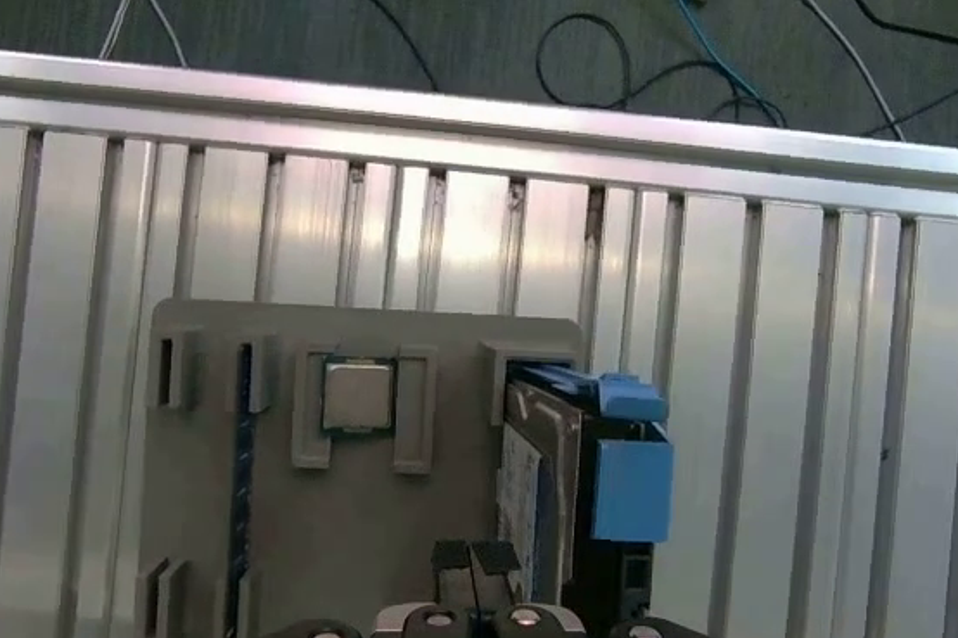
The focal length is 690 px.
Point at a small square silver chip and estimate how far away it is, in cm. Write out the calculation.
Location: (357, 395)
Edges: (356, 433), (359, 360)
Apparent size = √((359 − 356)² + (433 − 360)²) = 73 px
True size ≈ 3.4 cm
Distance from the camera = focal length × true size ÷ apparent size = 690 × 3.4 ÷ 73 = 32.1 cm
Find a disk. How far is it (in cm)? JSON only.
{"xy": [543, 483], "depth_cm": 21.4}
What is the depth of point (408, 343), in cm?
32.8
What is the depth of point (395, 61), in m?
1.184
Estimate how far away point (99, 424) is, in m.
0.335
